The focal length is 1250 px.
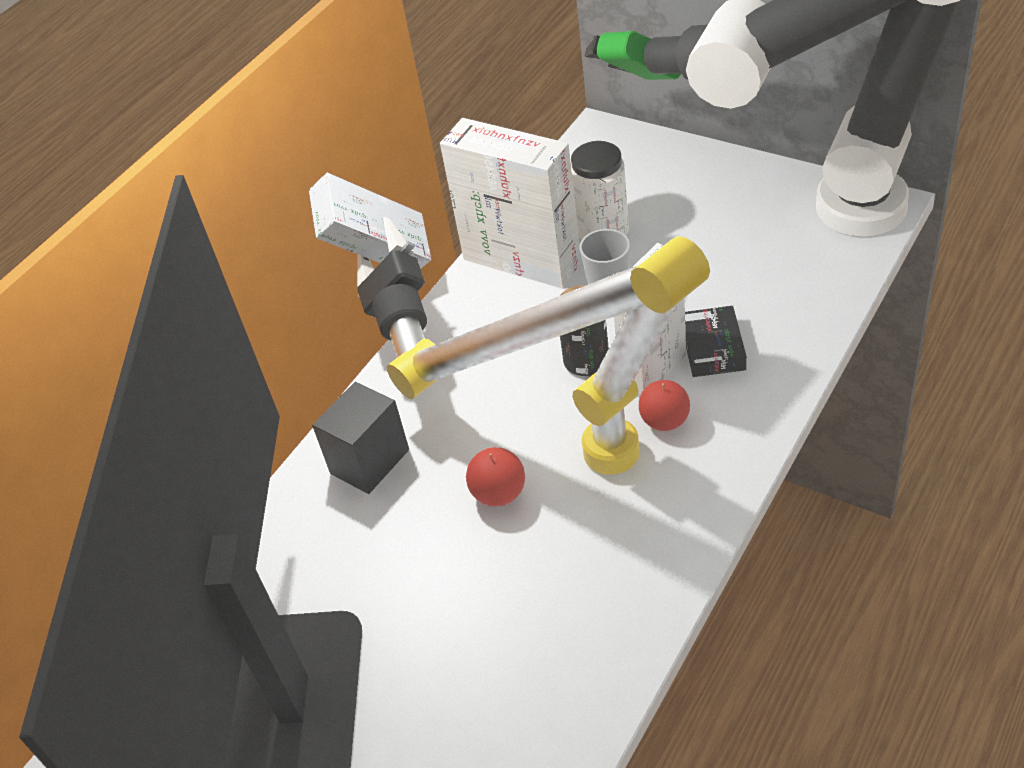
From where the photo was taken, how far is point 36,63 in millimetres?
3896

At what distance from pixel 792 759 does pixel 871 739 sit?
13.8 cm

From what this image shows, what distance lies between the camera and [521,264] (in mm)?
1761

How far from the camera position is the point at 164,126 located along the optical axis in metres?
3.578

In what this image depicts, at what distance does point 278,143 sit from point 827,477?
47.48 inches

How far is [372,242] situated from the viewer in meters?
1.668

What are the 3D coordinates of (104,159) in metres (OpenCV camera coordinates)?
(-1.139, -0.627, 3.505)

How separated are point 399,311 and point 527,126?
1900 mm

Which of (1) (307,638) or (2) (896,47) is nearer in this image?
(1) (307,638)

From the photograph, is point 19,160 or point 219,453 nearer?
point 219,453

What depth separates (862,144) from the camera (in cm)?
165.2

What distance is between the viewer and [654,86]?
1.953 meters

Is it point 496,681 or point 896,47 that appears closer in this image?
point 496,681

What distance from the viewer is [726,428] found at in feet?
5.089

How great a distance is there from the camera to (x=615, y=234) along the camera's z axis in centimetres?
167.0

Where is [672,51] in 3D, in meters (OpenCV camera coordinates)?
(0.210, -0.434, 1.638)

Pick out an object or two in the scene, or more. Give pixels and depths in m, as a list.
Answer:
- jar (599, 188): 1.715 m

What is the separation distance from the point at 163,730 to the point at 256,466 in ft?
1.227
